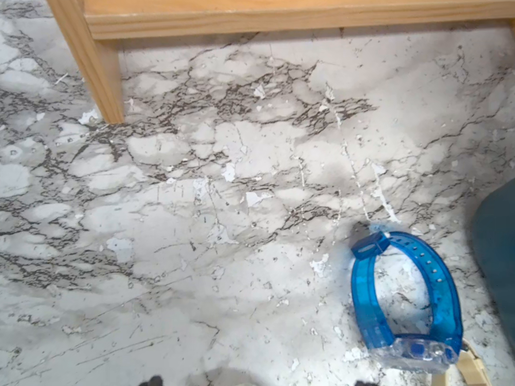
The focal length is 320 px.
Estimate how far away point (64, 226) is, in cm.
19.3
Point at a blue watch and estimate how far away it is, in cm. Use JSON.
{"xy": [424, 352], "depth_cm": 16.3}
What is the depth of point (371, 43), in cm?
26.5
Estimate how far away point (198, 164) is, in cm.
21.5
